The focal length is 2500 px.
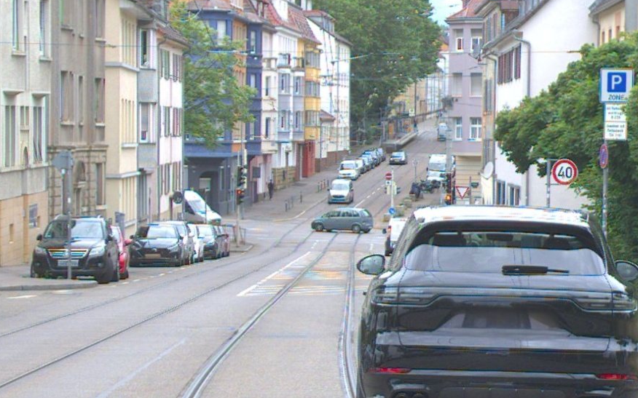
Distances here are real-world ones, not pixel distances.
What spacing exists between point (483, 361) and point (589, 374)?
687 millimetres

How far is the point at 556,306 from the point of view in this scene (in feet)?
52.1

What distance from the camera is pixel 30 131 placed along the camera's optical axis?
7106 centimetres

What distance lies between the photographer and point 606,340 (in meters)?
15.9

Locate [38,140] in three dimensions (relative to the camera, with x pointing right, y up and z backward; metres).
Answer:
(-8.08, 1.68, -72.50)

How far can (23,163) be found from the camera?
69428mm

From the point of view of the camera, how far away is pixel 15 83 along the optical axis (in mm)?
68160

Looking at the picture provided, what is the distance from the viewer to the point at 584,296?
15.9 metres

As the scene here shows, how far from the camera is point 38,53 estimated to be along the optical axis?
70.4 meters

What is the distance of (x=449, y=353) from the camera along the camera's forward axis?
15996mm

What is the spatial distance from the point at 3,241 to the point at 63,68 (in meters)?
11.5

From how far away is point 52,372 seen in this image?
80.0 feet

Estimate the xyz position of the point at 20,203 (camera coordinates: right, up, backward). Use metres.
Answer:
(-8.20, -0.12, -69.22)

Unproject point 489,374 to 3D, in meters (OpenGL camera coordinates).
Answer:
(1.09, -1.12, -15.92)
